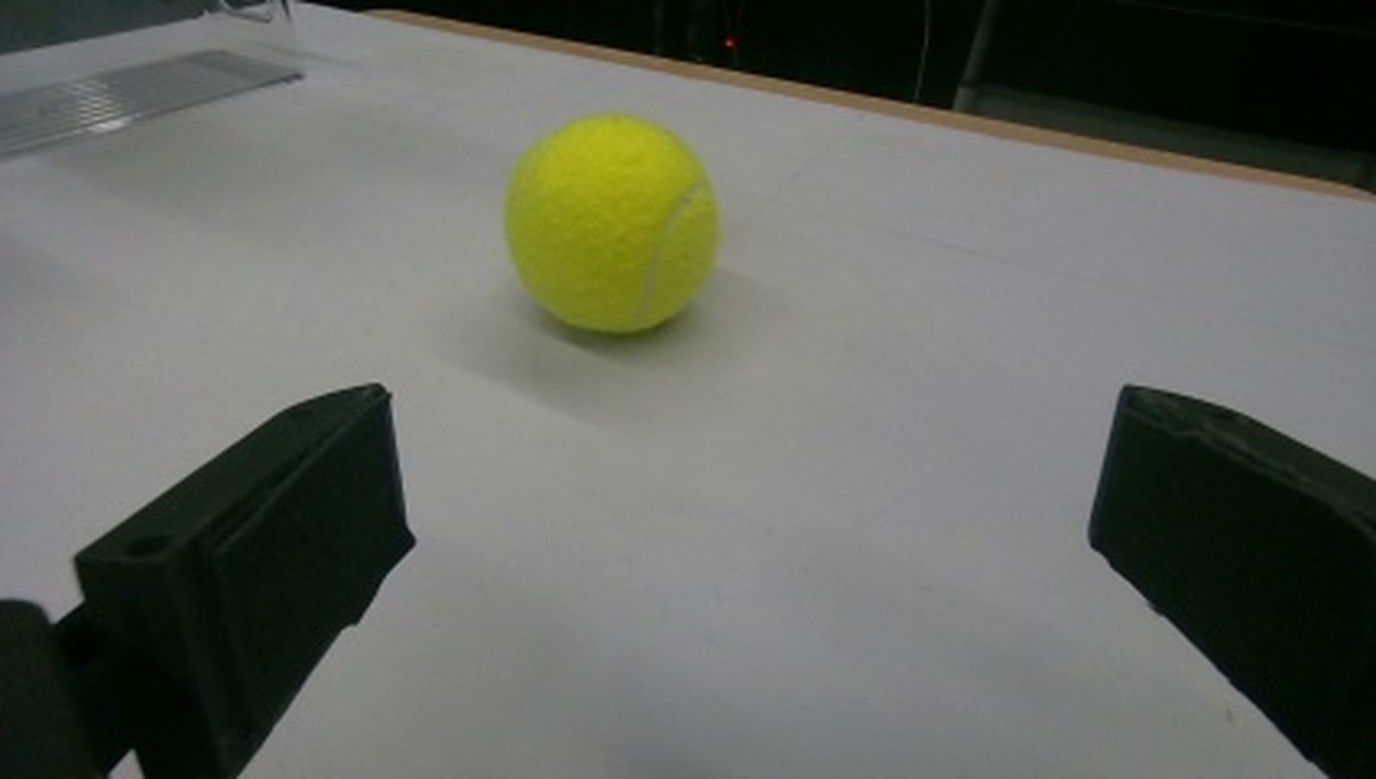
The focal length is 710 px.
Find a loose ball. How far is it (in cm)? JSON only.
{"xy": [611, 222], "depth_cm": 19.2}
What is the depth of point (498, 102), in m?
0.410
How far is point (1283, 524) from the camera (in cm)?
6.7
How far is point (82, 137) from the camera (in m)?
0.346
